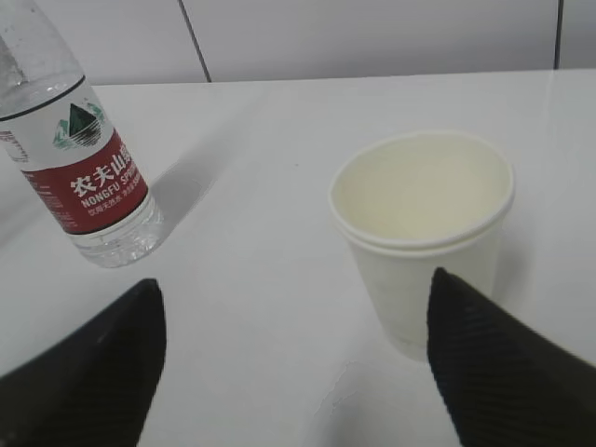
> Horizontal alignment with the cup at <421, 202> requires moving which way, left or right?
For the cup at <421, 202>, it's right.
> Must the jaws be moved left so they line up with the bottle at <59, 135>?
Yep
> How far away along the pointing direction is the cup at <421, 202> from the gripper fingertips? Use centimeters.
Roughly 10.6 cm ahead of the tips.
